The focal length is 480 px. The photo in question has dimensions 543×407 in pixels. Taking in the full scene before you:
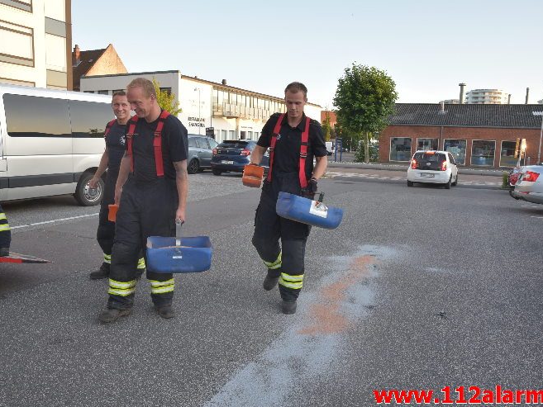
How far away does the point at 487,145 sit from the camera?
4342 centimetres

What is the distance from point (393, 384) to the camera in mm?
2932

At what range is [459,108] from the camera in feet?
156

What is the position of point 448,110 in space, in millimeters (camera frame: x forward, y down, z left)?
(47288, -9291, -17596)

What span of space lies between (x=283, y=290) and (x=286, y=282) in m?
0.07

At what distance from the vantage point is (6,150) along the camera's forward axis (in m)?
8.00

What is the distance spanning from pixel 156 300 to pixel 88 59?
5425 centimetres

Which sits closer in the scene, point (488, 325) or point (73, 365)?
point (73, 365)

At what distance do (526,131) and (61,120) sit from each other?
43.6 m

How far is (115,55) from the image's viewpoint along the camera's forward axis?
179 feet

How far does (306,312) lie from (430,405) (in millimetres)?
1581

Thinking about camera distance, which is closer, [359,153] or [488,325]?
[488,325]

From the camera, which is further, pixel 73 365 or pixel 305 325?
pixel 305 325

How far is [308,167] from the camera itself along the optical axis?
13.8 feet

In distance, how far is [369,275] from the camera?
17.8 ft

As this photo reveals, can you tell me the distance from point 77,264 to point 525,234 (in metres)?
7.28

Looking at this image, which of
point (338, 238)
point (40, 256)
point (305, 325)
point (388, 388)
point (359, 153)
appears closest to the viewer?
point (388, 388)

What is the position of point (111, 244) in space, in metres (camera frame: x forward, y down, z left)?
(4.85, 0.42, 1.62)

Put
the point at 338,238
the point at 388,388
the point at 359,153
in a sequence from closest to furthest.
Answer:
1. the point at 388,388
2. the point at 338,238
3. the point at 359,153

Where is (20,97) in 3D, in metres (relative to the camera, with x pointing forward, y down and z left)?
(8.23, -1.83, 4.30)

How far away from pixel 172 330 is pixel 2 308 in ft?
5.02

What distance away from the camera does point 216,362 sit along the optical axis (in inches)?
125

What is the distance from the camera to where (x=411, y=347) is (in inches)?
136
